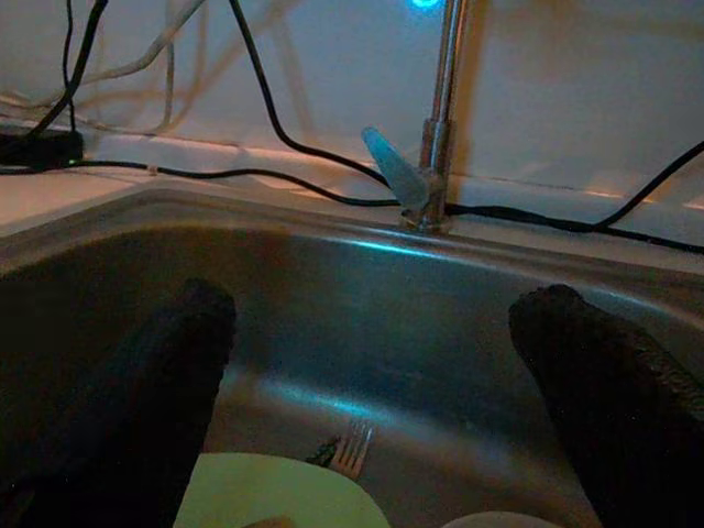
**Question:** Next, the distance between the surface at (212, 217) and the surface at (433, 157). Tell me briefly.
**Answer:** Close to 19 cm.

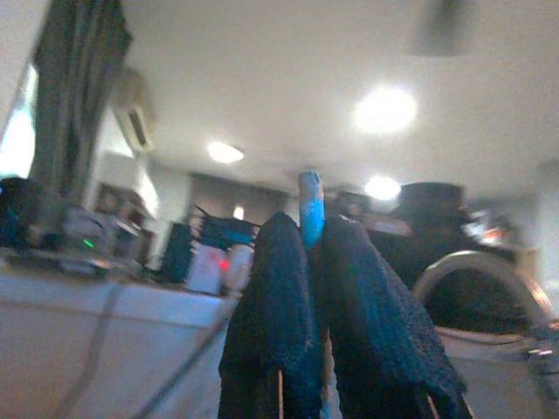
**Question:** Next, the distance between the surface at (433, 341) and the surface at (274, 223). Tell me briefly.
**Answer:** Close to 4 cm.

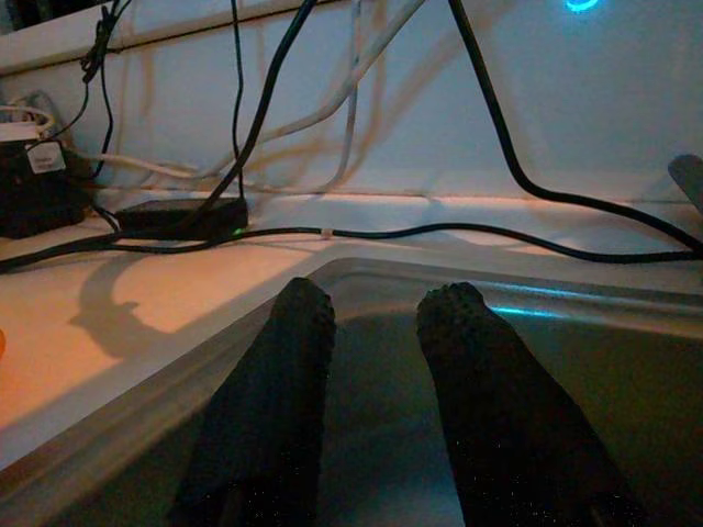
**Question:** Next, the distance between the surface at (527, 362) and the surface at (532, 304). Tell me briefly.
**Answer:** Close to 20 cm.

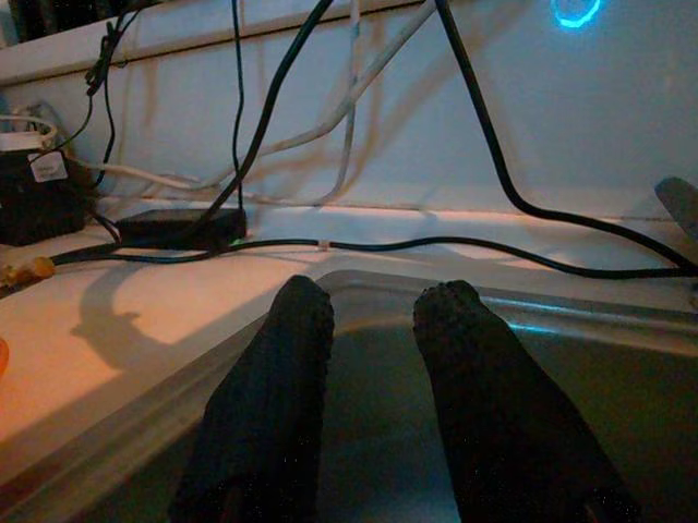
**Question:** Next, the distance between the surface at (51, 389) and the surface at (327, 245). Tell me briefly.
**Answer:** Close to 24 cm.

